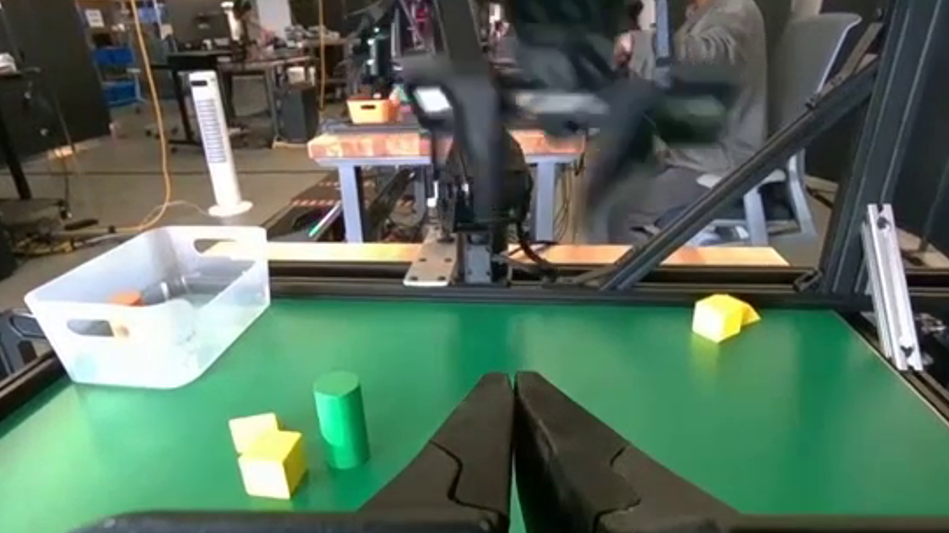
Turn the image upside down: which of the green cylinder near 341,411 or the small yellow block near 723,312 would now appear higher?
The green cylinder.

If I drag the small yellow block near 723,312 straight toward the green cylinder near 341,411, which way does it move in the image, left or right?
Left.

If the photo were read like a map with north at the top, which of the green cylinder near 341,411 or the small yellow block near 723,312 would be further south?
The green cylinder.

